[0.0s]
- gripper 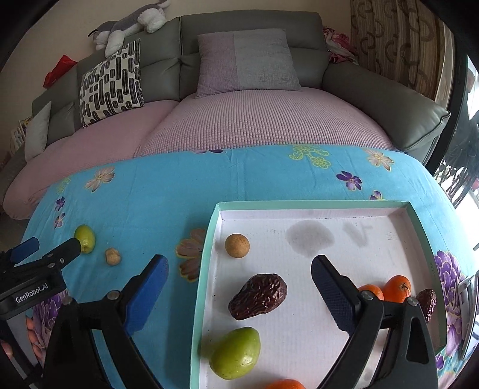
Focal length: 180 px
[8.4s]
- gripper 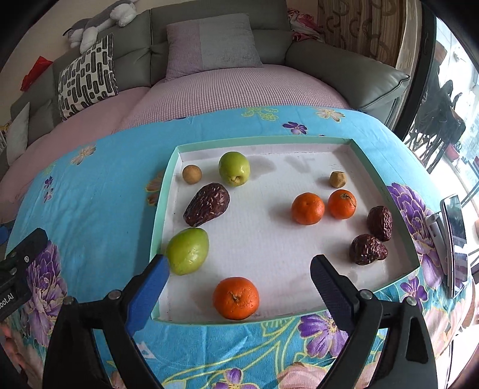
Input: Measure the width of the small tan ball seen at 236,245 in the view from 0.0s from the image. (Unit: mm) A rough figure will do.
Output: About 26 millimeters across.
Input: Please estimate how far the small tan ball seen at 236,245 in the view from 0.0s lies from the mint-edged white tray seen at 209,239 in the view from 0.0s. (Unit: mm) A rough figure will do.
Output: Looks like 29 millimeters.
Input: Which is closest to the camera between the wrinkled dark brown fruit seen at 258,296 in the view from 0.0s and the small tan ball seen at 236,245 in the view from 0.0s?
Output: The nearer one is the wrinkled dark brown fruit.
